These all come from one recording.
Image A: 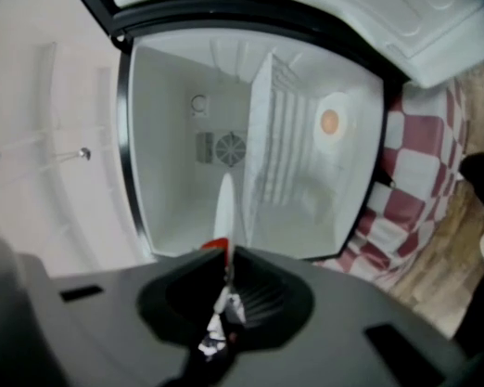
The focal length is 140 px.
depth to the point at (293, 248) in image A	29.5 cm
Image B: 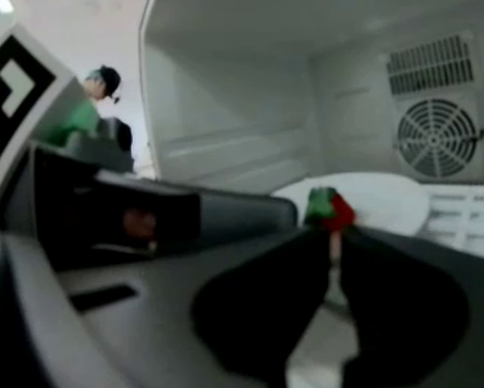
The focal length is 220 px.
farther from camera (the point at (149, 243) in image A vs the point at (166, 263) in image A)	The point at (149, 243) in image A
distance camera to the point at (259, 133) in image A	23.1 cm
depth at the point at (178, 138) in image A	30.3 cm
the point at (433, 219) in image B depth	11.9 cm
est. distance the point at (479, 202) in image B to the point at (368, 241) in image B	11.9 cm
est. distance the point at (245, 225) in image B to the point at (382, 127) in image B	19.0 cm
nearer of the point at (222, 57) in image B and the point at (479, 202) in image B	The point at (479, 202) in image B
